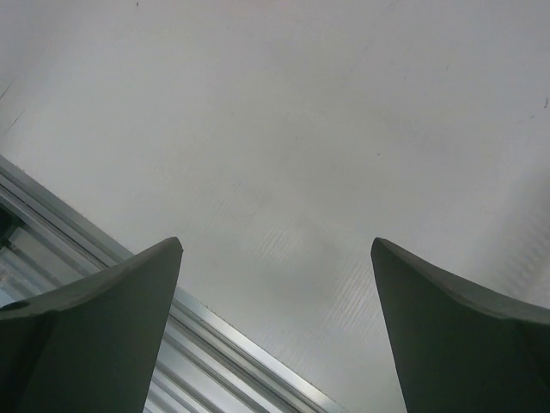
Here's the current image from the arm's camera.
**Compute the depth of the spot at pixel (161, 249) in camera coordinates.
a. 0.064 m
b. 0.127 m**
b

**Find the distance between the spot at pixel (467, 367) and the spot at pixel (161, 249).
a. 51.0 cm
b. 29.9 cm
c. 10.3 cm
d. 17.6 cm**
c

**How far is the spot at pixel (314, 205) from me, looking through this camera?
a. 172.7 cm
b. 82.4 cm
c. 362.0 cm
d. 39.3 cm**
d

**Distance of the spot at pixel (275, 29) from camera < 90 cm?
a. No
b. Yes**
b

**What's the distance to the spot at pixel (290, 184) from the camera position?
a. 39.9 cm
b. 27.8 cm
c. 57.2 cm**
a

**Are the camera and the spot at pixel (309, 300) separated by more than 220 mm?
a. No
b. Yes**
b

